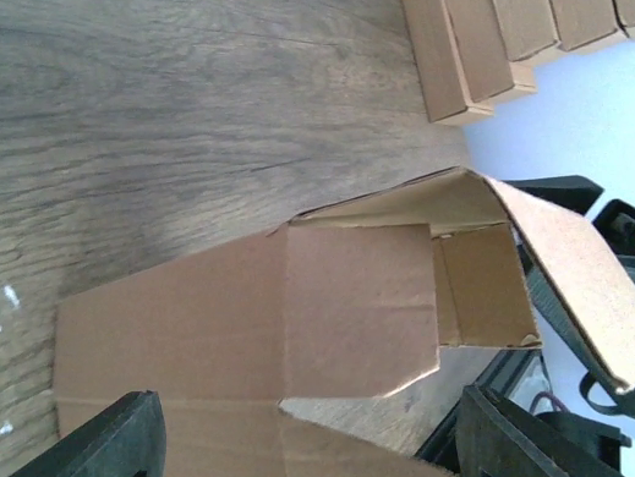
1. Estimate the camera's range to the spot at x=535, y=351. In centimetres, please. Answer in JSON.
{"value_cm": 73.9}
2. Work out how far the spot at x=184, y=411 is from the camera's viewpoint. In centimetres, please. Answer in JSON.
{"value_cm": 15.2}
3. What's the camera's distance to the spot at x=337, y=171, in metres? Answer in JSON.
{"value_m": 0.453}
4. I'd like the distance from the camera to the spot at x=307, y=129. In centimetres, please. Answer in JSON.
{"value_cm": 43.3}
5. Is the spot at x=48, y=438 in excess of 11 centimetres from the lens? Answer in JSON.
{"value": true}
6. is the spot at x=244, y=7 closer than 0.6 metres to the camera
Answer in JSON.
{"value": true}
